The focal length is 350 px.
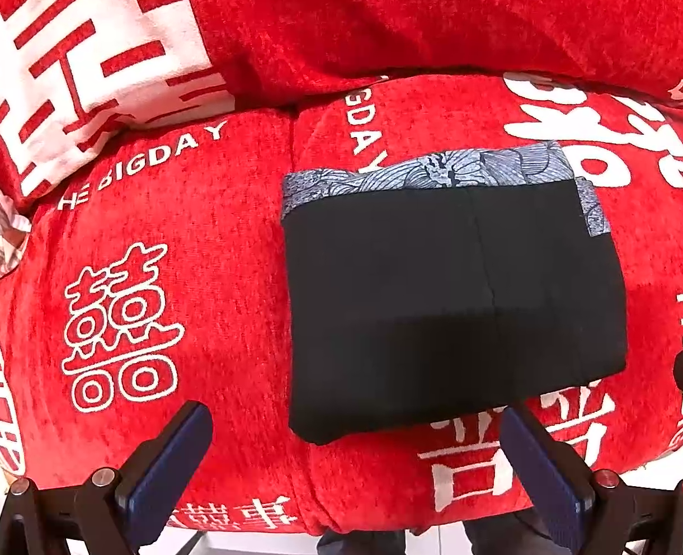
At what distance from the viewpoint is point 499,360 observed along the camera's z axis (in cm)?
22.8

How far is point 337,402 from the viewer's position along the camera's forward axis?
249 millimetres

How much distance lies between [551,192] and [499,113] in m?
0.16

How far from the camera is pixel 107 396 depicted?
1.012ft

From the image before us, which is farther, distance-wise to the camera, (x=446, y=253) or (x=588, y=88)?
(x=588, y=88)

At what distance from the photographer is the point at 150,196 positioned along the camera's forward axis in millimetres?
360

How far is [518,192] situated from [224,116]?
34.5cm

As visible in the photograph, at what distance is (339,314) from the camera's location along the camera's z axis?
253 mm

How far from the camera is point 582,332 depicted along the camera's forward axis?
0.715 feet

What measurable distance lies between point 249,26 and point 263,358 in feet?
1.06

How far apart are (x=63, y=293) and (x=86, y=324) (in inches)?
2.54

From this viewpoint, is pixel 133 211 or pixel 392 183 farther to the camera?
pixel 133 211

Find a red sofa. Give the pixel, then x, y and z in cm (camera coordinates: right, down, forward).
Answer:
(183,258), at (-16.9, -2.2, 34.3)

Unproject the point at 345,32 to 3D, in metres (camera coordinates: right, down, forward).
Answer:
(0.002, -0.251, 0.288)

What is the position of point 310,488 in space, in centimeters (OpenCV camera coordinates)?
(-3.3, 20.8, 29.5)

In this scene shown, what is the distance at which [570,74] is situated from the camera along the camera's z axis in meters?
0.31

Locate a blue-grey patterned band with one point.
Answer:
[435, 169]

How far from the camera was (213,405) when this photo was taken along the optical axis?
0.30 m
